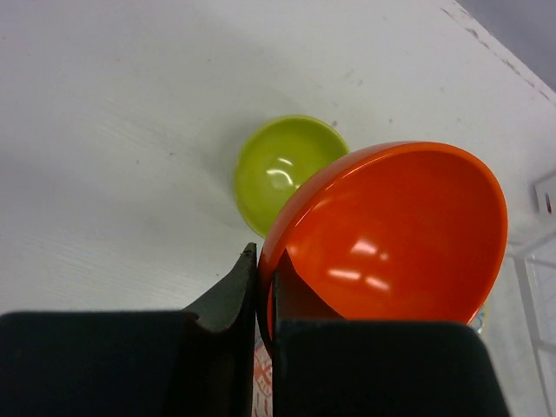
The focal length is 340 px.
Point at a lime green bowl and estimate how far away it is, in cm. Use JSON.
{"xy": [292, 147], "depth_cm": 31.1}
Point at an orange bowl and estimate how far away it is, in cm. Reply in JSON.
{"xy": [394, 232], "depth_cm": 17.4}
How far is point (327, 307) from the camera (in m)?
0.08
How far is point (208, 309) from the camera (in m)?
0.08
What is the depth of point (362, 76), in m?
0.36
